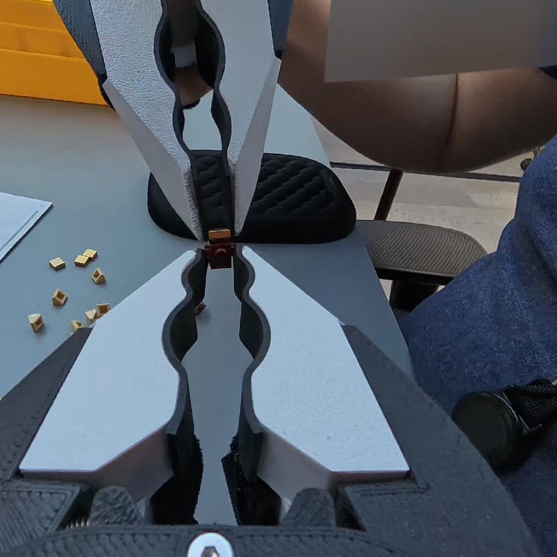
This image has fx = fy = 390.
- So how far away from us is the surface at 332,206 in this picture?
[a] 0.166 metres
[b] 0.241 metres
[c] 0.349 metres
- [c]
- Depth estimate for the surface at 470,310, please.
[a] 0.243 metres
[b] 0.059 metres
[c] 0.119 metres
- [a]
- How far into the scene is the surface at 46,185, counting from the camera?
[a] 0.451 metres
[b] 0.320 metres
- [b]
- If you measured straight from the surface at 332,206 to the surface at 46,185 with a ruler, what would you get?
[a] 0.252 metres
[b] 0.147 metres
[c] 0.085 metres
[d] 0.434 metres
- [a]
